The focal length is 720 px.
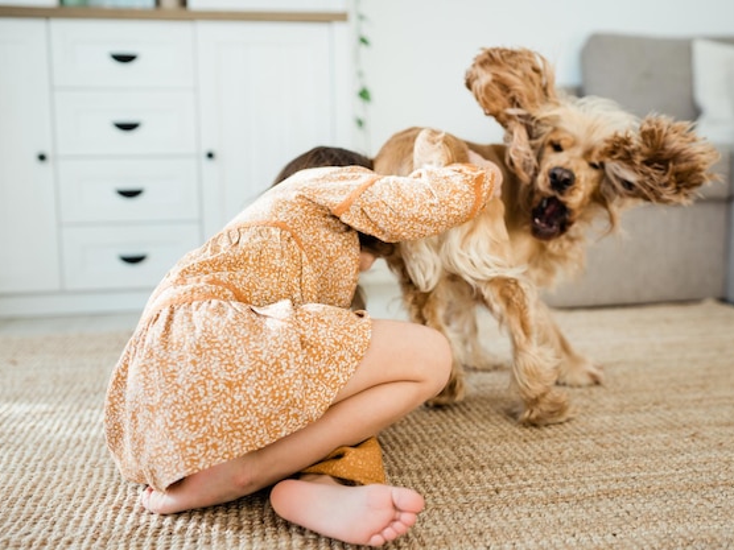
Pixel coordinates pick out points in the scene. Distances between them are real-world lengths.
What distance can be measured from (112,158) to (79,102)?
0.22m

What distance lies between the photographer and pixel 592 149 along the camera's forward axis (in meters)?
1.48

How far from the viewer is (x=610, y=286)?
2544mm

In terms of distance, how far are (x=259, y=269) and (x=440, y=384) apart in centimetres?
33

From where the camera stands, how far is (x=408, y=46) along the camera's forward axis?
3122mm

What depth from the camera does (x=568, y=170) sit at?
1.45m

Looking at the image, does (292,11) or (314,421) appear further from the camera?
(292,11)

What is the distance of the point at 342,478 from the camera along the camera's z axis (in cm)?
100

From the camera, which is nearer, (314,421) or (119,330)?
(314,421)

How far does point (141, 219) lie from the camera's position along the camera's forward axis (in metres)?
2.64

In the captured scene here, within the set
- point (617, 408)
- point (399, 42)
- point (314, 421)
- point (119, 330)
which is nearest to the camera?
point (314, 421)

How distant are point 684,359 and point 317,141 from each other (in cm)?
150

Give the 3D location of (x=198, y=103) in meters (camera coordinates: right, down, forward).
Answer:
(-0.61, -0.62, 2.62)

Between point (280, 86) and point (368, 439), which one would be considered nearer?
point (368, 439)

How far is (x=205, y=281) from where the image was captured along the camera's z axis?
1.00 metres

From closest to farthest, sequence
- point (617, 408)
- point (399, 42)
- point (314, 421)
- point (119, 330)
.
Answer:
point (314, 421) → point (617, 408) → point (119, 330) → point (399, 42)

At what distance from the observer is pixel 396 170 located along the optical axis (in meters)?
1.33

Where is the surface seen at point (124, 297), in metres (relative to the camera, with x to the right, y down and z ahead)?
(-0.90, 0.08, 2.68)

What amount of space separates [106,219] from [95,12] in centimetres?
72

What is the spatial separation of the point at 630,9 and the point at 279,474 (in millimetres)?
3046

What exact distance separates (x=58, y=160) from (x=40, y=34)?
43 cm

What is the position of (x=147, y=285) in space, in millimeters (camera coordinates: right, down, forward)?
(-809, 39, 2667)

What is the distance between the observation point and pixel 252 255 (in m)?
1.05
